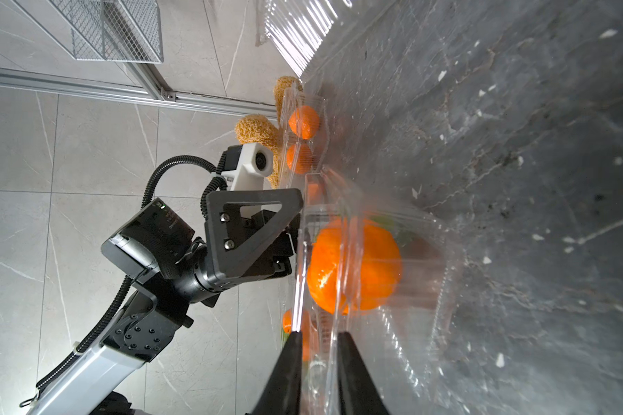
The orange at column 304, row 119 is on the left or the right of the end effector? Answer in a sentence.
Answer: To reach the orange at column 304, row 119, the hand has to go left.
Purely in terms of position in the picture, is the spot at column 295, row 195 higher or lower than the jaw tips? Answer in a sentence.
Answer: In the picture, the spot at column 295, row 195 appears higher than the jaw tips.
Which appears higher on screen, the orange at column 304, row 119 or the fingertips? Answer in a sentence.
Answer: In the camera image, the orange at column 304, row 119 appears higher than the fingertips.
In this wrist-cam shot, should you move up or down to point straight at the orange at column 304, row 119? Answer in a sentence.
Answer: In the camera picture, the vertical way to aim at the orange at column 304, row 119 is up.
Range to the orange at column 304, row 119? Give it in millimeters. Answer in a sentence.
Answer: The distance from the camera to the orange at column 304, row 119 is 422 mm.
